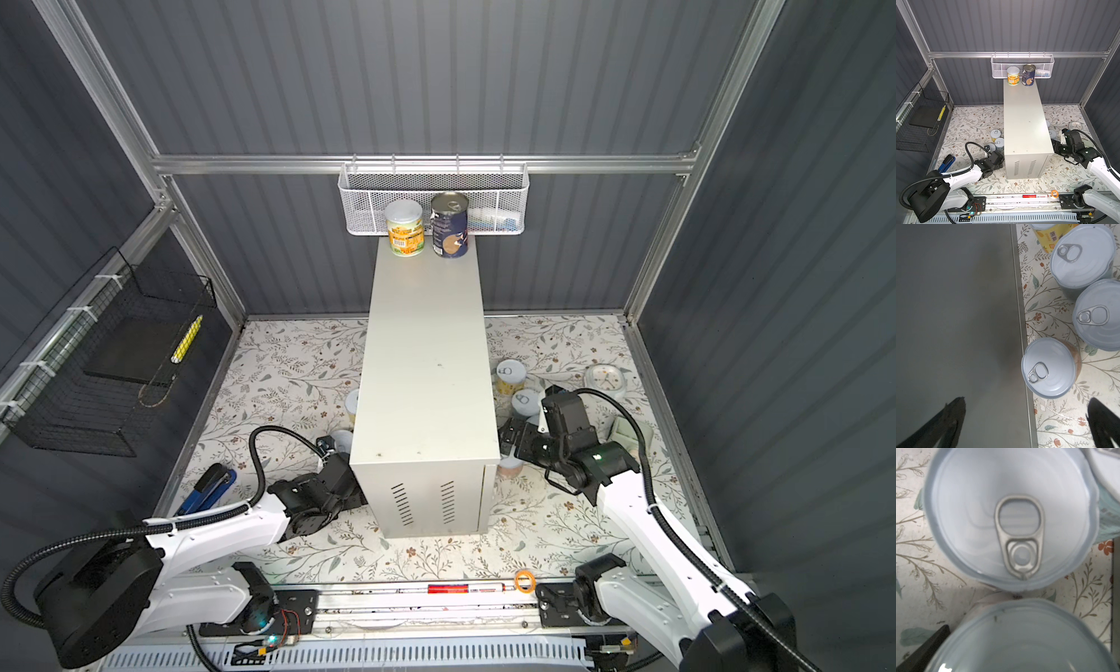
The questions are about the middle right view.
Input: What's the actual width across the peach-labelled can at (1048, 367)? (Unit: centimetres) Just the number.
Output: 7.4
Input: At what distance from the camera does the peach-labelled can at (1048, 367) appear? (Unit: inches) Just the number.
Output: 6.6
